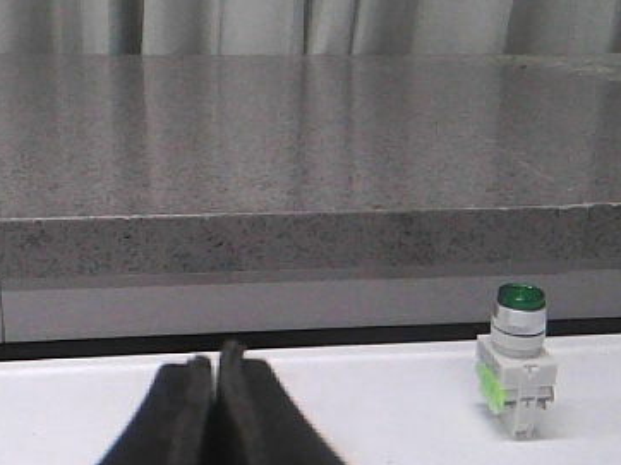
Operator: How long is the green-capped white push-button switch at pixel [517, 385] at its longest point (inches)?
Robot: About 3.3 inches, I think.
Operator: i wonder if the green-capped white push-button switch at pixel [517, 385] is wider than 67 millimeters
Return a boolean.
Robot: False
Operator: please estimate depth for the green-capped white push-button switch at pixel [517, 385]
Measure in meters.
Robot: Close to 0.446 meters.
